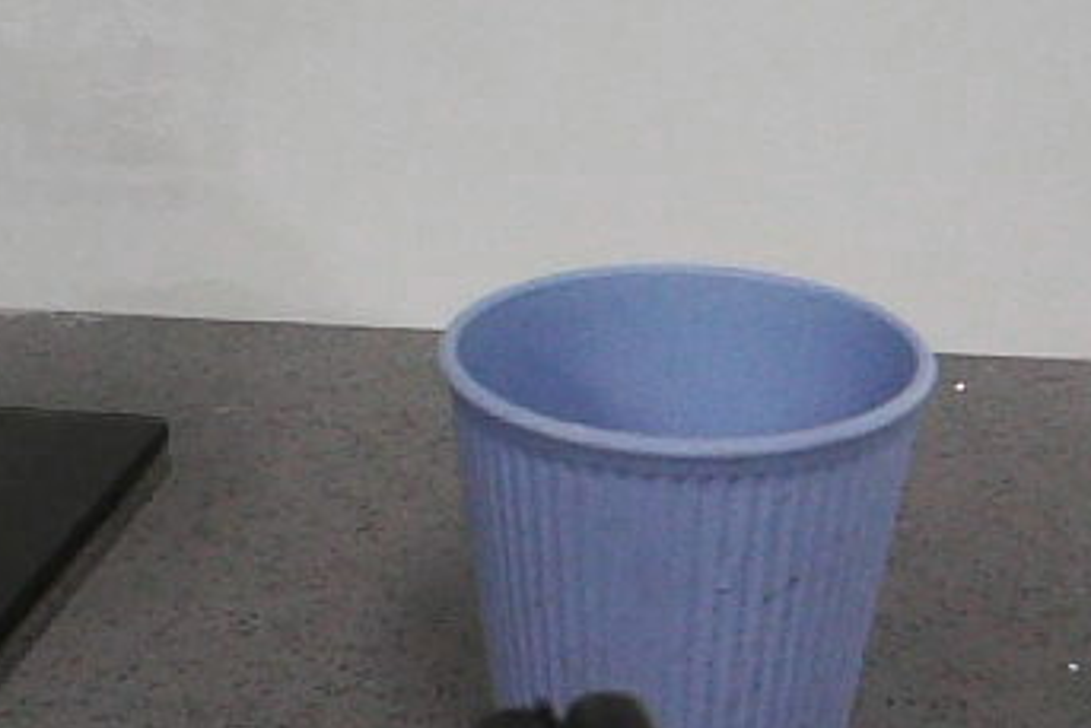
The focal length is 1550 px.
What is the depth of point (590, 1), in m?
0.486
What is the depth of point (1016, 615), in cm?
37.7
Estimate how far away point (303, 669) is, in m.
0.354
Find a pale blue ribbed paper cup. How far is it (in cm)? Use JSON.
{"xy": [669, 538], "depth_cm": 22.6}
